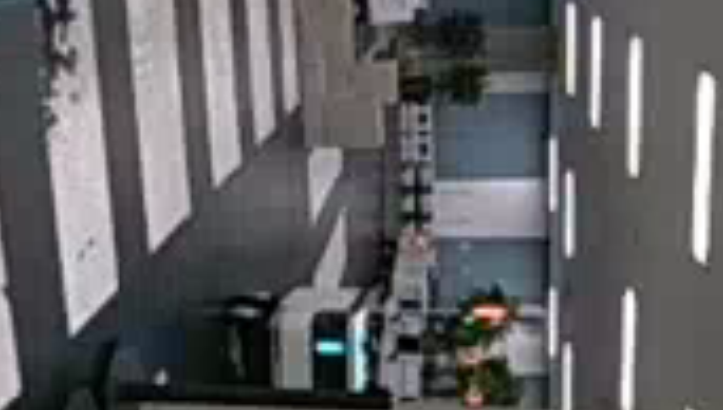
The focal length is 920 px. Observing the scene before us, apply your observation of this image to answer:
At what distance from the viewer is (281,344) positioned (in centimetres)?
418.9

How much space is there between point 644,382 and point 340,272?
2697 millimetres

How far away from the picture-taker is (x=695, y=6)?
21.370 ft

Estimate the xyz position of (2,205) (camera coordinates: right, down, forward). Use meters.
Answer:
(-0.884, 0.003, 2.159)

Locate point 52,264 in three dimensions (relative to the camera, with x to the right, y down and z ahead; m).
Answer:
(-0.854, 0.167, 2.459)

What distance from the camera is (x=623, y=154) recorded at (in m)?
9.104

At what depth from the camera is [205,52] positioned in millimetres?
4017

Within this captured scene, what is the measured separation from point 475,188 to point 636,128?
500.4 cm

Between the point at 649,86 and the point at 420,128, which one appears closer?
the point at 649,86

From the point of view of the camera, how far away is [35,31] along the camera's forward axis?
234.6 cm

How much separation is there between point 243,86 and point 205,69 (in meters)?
0.754

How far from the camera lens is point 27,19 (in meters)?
2.289

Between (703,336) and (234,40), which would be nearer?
(234,40)

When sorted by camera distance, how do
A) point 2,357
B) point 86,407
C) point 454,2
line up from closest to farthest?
1. point 2,357
2. point 86,407
3. point 454,2

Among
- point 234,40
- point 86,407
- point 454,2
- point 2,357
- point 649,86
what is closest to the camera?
point 2,357

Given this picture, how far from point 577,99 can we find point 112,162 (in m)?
9.745

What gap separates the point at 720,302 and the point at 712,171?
82.4cm

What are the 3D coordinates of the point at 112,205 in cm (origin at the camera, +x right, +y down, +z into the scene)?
(-80.8, 0.1, 289.5)

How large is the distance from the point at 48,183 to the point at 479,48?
11092 mm

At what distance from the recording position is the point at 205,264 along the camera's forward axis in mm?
4022

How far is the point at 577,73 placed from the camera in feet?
38.969

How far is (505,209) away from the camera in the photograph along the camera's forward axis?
13381 millimetres

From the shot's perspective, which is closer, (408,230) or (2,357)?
(2,357)
